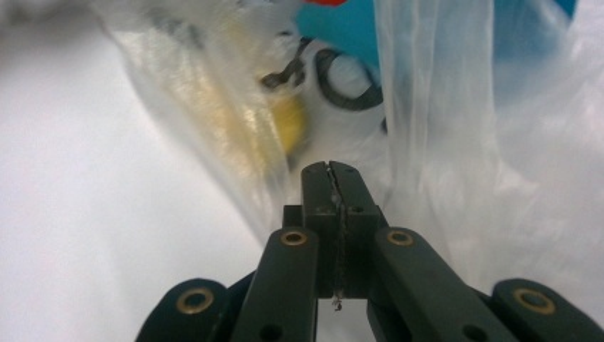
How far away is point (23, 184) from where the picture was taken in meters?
0.15

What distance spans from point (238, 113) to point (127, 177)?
57 millimetres

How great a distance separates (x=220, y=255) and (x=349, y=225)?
0.189 feet

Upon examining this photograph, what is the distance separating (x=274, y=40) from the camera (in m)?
0.15

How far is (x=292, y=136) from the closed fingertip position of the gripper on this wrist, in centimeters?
2.8

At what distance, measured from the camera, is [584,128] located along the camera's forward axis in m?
0.09

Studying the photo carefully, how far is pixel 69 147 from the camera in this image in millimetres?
152

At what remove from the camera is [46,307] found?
0.380 ft

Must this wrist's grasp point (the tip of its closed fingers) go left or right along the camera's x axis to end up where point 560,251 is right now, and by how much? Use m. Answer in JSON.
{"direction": "right", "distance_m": 0.073}

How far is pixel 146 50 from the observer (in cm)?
17.4

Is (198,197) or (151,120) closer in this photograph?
(198,197)

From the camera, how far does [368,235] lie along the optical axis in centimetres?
7.8

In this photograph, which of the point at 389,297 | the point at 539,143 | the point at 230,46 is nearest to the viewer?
the point at 389,297

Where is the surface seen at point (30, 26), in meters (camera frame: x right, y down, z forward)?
(-0.187, -0.100, 0.213)

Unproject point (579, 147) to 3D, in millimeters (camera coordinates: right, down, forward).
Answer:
(93, -8, 104)

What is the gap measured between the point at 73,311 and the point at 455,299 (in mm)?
129

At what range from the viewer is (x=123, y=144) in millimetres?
147

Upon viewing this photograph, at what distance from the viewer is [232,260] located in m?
0.11

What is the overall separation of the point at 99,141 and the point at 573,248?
0.20 m

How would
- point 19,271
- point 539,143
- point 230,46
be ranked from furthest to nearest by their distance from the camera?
1. point 230,46
2. point 19,271
3. point 539,143

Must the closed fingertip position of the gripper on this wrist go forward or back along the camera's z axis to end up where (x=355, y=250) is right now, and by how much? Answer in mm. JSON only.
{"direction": "back", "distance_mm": 34}

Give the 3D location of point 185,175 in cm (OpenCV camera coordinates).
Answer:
(-5.0, 0.2, 13.3)

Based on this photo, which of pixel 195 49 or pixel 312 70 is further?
pixel 195 49

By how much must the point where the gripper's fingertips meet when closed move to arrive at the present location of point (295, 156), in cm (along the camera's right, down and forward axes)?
(-1.1, -1.3, 1.3)

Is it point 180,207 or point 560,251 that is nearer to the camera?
point 560,251

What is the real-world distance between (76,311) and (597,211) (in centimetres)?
18.2

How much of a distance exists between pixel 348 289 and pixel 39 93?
0.20 meters
